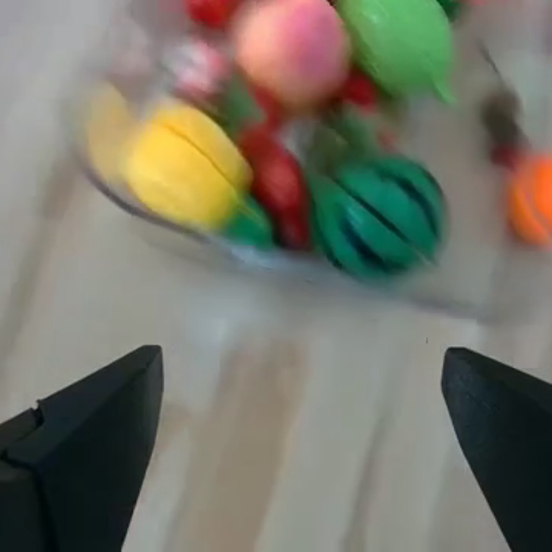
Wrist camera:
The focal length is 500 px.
If this photo were rotated 90 degrees counterclockwise, would the yellow fruit near [186, 169] end up nearer the bottom or top?
Answer:
Bottom
If the camera image is displayed rotated a half-turn, which side, right or left, would the yellow fruit near [186, 169] be on relative to the striped green melon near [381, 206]?
Answer:
Right
